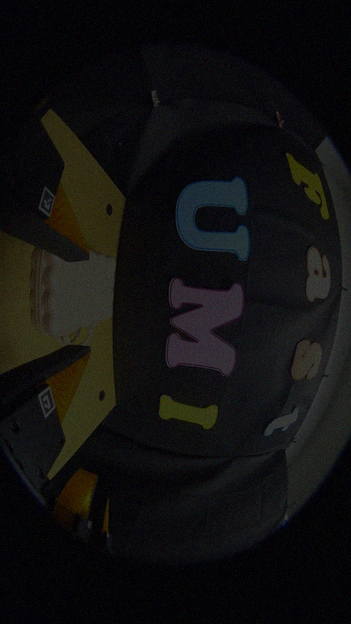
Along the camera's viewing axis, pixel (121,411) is seventy-nine centimetres out.
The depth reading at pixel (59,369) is ten centimetres.
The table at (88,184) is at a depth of forty-four centimetres.
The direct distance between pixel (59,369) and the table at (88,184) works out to sixty-seven centimetres.
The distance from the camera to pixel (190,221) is fifty-seven centimetres.
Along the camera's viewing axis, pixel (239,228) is fifty-three centimetres out.
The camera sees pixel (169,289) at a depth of sixty-four centimetres.
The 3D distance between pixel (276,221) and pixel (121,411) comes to one hundred eighteen centimetres.
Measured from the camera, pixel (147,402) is seventy-three centimetres away.
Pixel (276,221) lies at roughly forty-nine centimetres from the camera.
